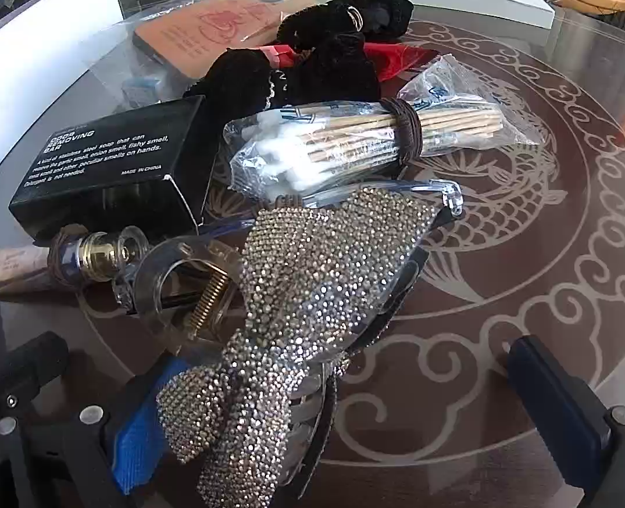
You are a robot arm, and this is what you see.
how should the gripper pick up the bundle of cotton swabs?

gently, around the middle

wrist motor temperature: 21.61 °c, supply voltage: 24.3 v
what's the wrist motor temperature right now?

21.61 °c

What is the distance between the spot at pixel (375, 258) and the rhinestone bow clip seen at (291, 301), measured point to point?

~2.2cm

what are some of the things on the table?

sparkly bow clip, cotton swabs, black box, clear coil-spring clip

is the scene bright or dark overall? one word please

bright

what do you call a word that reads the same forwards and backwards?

a palindrome

